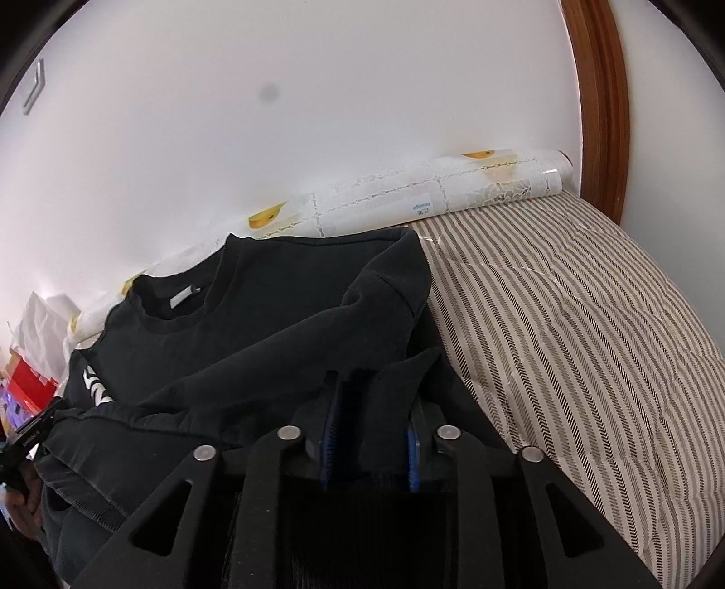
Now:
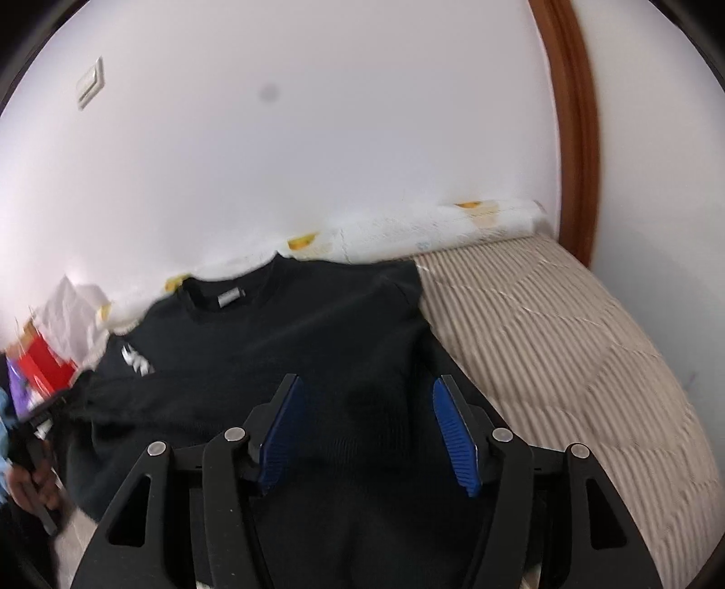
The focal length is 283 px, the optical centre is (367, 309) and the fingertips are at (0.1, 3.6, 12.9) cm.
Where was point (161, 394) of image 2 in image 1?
[102, 443]
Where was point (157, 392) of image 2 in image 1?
[99, 439]
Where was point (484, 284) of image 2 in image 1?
[513, 260]
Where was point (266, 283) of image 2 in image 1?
[216, 276]
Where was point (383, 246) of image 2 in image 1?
[368, 212]
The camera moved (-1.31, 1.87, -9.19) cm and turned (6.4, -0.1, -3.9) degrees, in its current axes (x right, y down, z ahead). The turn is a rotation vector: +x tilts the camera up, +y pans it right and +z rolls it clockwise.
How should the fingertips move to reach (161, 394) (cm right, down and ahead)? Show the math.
Same point in image 1: (102, 443)
Lens distortion: too large to triangulate
Estimated depth ≈ 22.4 cm
Right of the camera ≈ -21.3 cm
Down from the camera ≈ 8.8 cm
From the fingertips = (right, down, depth) - fingertips = (-21.3, 8.8, 22.4) - (0.1, 3.6, 12.9) = (-21.4, 5.2, 9.5) cm
If I closed now, would that point be between the fingertips? no
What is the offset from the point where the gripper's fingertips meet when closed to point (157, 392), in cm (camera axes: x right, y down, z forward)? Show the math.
Same point in image 1: (99, 439)
Lens distortion: too large to triangulate
Estimated depth ≈ 22.7 cm
Right of the camera ≈ -22.0 cm
Down from the camera ≈ 8.7 cm
From the fingertips = (right, down, depth) - fingertips = (-22.0, 8.7, 22.7) - (0.1, 3.6, 12.9) = (-22.1, 5.1, 9.8) cm
If I closed now, would that point be between the fingertips? no
